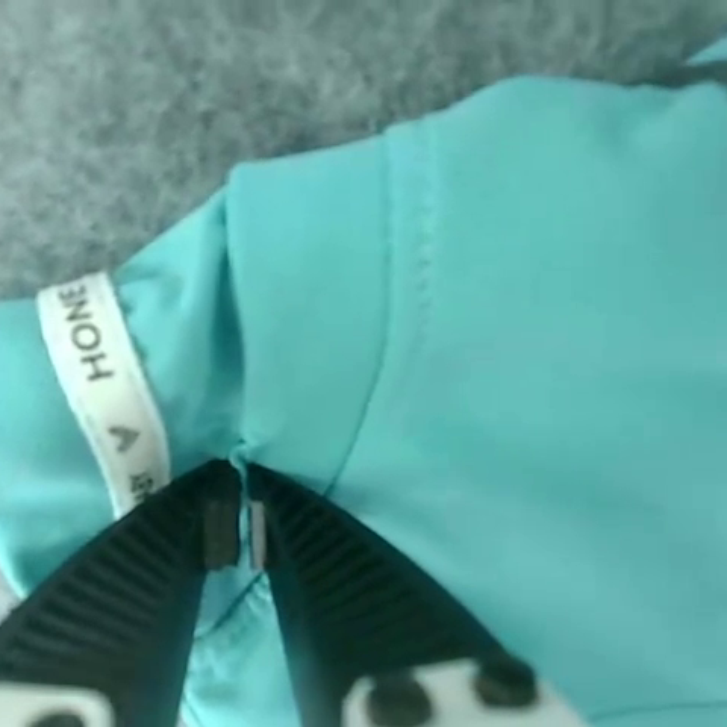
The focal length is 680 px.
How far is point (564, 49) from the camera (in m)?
0.091
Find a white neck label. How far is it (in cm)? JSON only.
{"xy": [108, 386], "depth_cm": 9.8}
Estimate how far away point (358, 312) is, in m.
0.100
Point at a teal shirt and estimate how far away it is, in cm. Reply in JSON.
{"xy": [509, 302], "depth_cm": 9.9}
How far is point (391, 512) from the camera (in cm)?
11.8
